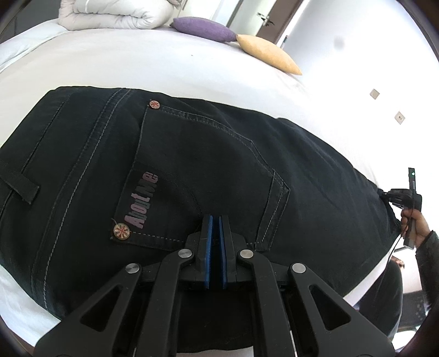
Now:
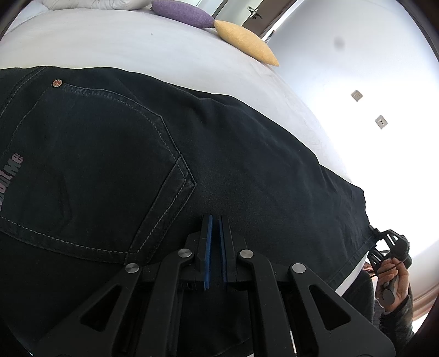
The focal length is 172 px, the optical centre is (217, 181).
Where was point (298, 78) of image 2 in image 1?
[317, 83]
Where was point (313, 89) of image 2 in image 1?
[332, 93]
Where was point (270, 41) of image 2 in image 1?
[285, 47]
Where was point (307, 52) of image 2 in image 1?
[322, 55]
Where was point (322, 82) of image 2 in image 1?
[340, 85]
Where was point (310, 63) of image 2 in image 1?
[326, 66]
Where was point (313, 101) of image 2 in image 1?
[334, 105]
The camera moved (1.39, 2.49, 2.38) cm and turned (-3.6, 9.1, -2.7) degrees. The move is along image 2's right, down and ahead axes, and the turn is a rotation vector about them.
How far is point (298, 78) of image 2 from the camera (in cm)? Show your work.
In image 1: (317, 83)
Lens distortion: too large to triangulate
Depth by eye ≈ 190.2 cm
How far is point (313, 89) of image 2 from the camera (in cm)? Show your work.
In image 1: (332, 93)
Lens distortion: too large to triangulate
Depth by eye ≈ 168.8 cm
